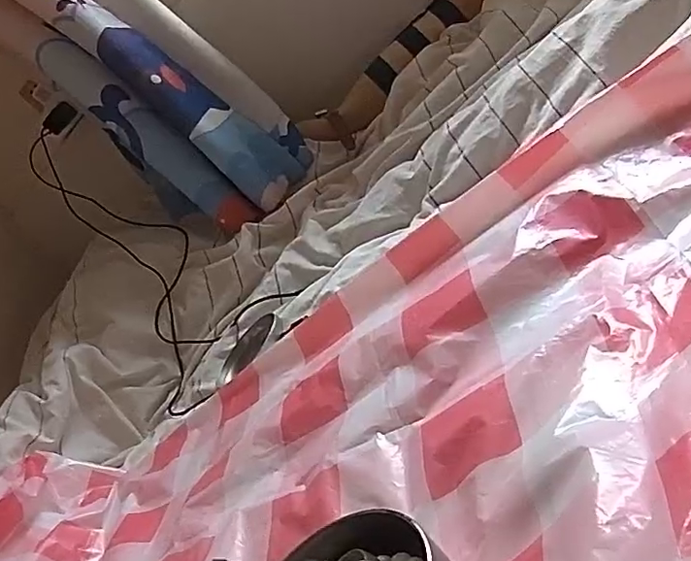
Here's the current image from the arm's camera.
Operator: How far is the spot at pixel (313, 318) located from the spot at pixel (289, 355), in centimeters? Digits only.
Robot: 4.0
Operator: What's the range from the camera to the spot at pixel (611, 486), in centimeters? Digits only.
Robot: 19.4
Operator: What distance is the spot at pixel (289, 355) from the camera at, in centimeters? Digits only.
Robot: 52.2
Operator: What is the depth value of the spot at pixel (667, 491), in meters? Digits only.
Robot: 0.170
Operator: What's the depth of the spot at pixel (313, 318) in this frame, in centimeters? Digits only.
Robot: 51.9
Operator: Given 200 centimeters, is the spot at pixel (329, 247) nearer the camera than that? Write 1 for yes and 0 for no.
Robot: 1
